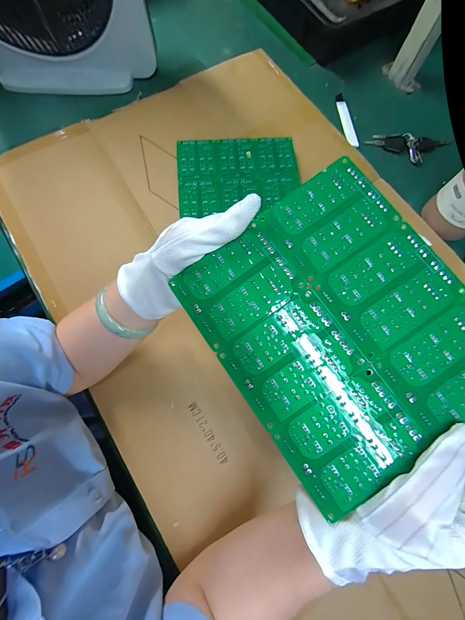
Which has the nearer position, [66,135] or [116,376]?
[116,376]

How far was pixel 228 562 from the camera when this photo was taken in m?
0.27

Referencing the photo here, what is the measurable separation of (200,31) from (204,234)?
71.7 centimetres

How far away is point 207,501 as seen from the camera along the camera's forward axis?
1.147 feet

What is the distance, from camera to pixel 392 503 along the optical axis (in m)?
0.17

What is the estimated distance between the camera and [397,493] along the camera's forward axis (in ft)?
0.55

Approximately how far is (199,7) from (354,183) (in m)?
0.78

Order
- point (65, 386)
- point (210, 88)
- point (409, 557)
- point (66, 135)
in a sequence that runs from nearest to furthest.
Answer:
point (409, 557), point (65, 386), point (66, 135), point (210, 88)

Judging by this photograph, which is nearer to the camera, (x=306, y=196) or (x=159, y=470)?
(x=306, y=196)

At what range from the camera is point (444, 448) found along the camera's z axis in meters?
0.17

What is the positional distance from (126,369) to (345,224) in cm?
33.8

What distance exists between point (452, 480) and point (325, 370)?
94 mm

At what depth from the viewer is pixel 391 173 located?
1.703 feet

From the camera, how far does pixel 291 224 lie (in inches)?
8.38

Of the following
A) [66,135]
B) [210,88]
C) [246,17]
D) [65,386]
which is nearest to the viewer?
[65,386]

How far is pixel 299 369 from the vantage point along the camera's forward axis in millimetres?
198

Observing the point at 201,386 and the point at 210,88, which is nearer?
the point at 201,386

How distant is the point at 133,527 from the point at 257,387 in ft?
0.78

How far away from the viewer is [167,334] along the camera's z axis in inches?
15.71

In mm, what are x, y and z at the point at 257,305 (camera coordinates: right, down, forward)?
(19, -4, 207)

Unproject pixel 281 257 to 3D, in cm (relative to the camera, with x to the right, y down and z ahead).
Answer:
(3.8, -4.1, 21.0)

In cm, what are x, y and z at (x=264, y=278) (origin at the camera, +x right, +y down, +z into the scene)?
(2.5, -2.4, 20.9)

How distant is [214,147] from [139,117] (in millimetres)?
174
